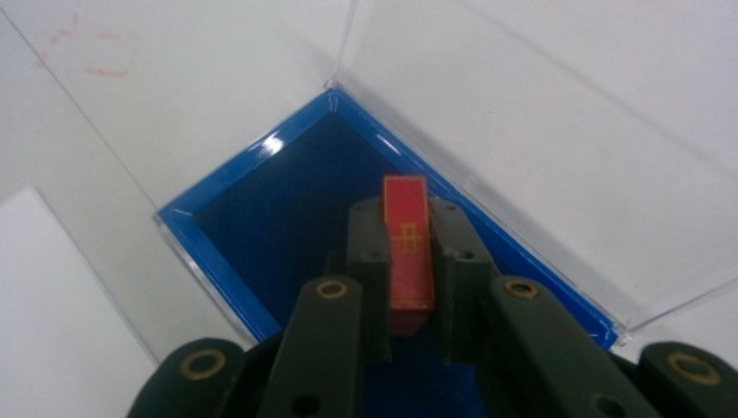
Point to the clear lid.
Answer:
(538, 131)

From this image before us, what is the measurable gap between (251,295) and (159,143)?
0.086 metres

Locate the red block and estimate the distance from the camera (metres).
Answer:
[406, 253], 0.089 metres

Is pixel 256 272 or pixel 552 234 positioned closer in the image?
pixel 256 272

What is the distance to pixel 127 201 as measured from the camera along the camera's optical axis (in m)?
0.149

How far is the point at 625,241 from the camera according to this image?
14.6cm

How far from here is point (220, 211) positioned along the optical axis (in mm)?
131

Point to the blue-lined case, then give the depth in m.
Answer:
(261, 216), 0.131 m

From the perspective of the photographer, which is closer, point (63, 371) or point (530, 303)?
point (530, 303)

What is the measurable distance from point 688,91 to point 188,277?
23.3 centimetres

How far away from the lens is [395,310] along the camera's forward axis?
0.085 metres

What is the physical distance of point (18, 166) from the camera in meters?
0.155

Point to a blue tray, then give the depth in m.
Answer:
[204,249], 0.125 m

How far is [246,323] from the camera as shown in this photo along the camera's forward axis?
116 millimetres

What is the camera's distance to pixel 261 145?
14.1 centimetres

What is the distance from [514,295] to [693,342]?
0.111m

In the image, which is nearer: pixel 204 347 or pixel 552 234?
pixel 204 347

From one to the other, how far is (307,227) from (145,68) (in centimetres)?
12.1

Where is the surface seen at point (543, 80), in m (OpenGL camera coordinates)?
(0.083, 0.060, -0.177)

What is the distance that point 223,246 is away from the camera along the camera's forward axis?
0.126m

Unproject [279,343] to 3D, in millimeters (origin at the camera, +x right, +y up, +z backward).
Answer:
(-16, -25, -69)
